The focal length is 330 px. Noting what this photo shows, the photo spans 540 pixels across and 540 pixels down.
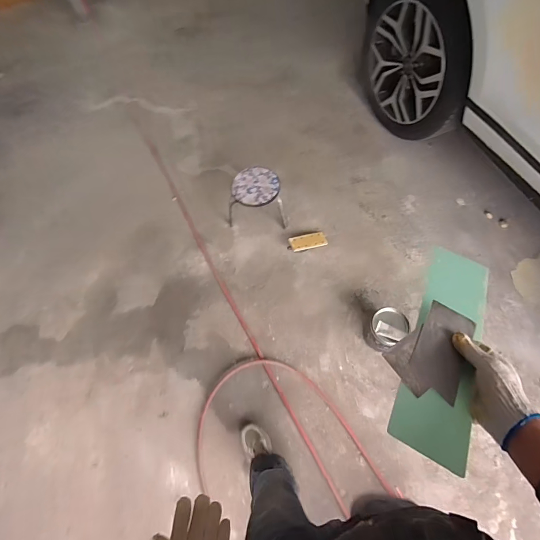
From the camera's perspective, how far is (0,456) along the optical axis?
4.256 feet

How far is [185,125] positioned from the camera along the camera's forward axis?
6.681 feet

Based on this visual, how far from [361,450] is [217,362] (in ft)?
2.166

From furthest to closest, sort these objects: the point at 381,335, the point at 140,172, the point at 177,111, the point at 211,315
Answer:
1. the point at 177,111
2. the point at 140,172
3. the point at 211,315
4. the point at 381,335

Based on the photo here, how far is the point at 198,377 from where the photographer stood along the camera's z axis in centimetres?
138.0

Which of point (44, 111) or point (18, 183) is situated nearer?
point (18, 183)

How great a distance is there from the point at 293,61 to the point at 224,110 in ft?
2.095

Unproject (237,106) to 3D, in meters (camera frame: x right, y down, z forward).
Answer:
(-0.218, -1.096, 2.179)

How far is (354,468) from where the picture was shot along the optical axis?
1.210m

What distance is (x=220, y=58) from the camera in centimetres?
244.8

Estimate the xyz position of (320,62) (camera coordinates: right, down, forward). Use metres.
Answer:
(0.349, -1.423, 2.233)

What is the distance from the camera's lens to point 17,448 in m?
1.302

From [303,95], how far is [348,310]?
5.363ft

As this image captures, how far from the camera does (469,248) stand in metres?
1.521

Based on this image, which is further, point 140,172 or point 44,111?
point 44,111

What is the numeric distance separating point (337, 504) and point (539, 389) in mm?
920

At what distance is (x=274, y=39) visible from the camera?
2.277m

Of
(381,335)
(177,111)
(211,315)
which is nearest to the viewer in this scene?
(381,335)

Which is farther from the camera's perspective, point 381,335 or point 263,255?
point 263,255

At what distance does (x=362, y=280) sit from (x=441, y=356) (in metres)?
1.060

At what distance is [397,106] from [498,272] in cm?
100.7

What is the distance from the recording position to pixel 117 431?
1300 millimetres

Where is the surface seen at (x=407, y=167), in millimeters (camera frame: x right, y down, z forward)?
(796, -593, 1880)
